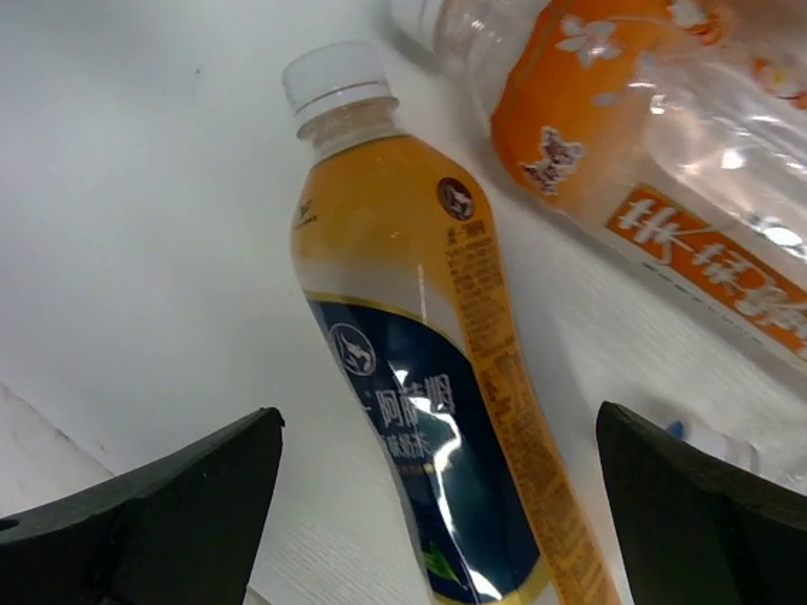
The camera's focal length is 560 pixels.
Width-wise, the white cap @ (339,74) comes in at 1.7 centimeters.
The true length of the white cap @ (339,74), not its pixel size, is 2.9 centimeters.
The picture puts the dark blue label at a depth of 15.9 centimeters.
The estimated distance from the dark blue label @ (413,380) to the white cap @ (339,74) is 8.8 centimeters.
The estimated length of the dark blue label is 9.5 centimeters.
